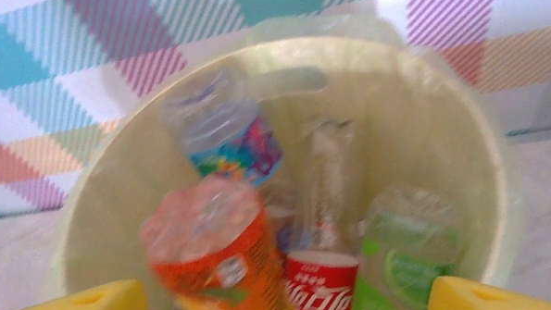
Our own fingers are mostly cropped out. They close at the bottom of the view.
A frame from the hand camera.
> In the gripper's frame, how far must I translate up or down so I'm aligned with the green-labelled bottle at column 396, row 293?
down: 10.3 centimetres
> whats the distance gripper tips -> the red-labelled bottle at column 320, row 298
19.8 centimetres
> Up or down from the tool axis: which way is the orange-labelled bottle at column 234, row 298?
down
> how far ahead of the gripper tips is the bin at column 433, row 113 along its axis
16.2 centimetres
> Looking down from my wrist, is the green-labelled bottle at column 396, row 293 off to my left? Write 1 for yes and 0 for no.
0
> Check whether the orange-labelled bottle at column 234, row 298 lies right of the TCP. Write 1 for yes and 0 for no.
0
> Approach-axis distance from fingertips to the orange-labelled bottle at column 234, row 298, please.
5.8 centimetres
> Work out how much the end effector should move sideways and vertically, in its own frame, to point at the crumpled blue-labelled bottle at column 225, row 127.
left: 4.3 centimetres and down: 2.2 centimetres
